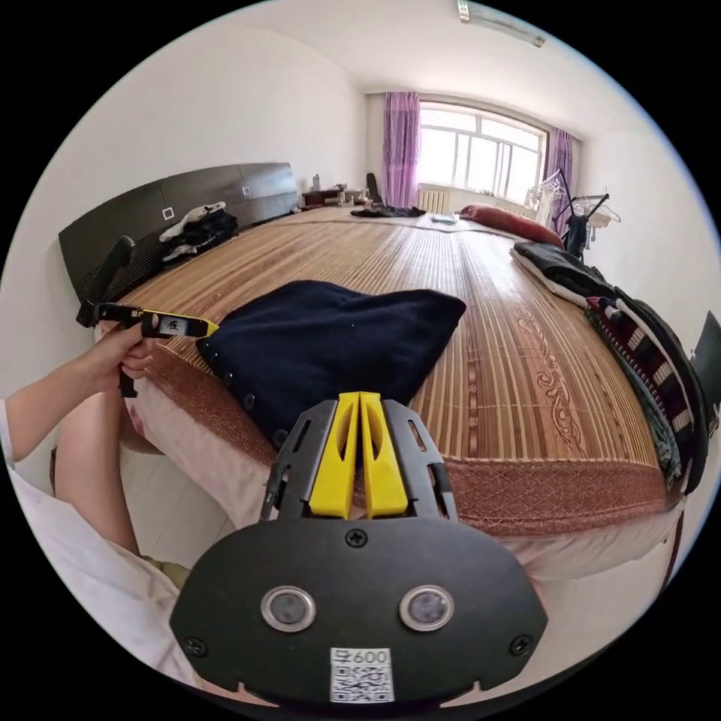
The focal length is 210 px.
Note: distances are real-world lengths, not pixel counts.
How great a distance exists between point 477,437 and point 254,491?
25.3cm

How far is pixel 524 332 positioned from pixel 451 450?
25.8 centimetres

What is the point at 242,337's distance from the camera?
302mm

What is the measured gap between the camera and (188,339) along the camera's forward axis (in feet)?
1.170

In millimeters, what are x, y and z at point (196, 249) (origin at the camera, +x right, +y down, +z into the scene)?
(-924, -674, 857)

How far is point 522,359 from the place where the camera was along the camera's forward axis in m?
0.257

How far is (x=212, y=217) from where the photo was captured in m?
0.849

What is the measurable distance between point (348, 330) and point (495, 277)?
0.466m

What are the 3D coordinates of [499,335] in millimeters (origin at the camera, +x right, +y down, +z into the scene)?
(235, -58, 309)

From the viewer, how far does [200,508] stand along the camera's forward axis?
166 mm

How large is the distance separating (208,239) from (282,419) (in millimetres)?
1318

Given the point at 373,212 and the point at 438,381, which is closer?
the point at 438,381

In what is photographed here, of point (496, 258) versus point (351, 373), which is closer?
point (351, 373)

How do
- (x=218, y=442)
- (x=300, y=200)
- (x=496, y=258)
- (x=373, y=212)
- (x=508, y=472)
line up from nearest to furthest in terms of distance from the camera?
(x=508, y=472) → (x=218, y=442) → (x=496, y=258) → (x=373, y=212) → (x=300, y=200)

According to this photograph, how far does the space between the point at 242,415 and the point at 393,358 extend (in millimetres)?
208

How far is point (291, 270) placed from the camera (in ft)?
1.857

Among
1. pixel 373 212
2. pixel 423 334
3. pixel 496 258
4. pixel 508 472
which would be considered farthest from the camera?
pixel 373 212

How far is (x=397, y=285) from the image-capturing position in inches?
18.62

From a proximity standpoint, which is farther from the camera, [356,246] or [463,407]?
[356,246]

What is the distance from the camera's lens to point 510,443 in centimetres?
18.5

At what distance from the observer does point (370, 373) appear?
25.8cm

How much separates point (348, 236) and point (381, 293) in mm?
558

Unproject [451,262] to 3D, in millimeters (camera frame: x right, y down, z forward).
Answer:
(290, -341, 586)
